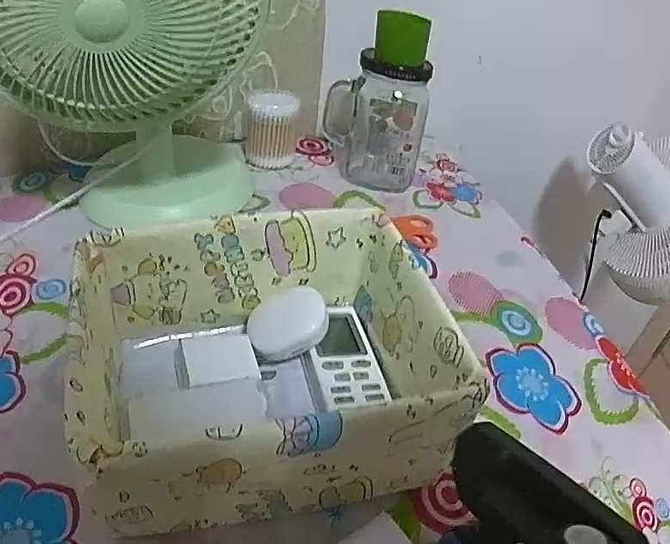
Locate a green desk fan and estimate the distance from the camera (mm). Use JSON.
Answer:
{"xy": [112, 5], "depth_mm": 275}

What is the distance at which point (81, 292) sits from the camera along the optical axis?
0.826 ft

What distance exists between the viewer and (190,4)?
0.964ft

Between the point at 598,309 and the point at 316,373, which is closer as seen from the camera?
the point at 316,373

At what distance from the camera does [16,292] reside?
1.219ft

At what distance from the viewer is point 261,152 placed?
552mm

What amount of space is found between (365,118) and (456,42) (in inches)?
9.38

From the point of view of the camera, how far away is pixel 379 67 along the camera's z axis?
472 millimetres

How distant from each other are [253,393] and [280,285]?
85 millimetres

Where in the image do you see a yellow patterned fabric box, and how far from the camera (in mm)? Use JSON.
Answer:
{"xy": [275, 475], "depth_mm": 222}

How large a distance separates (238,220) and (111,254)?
0.079 metres

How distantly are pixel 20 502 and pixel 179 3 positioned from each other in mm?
322

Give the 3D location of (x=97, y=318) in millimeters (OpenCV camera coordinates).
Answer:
(-133, 24, 275)

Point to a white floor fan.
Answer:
(668,227)

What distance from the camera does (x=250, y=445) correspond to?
199 mm

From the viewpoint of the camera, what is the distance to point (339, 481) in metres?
0.247

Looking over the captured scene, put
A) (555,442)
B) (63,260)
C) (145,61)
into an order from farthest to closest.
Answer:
(63,260) → (555,442) → (145,61)

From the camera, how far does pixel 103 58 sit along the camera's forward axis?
0.988ft

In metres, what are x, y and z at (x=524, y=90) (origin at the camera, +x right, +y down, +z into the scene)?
(0.291, -0.275, 0.721)

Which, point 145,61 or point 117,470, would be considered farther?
point 145,61
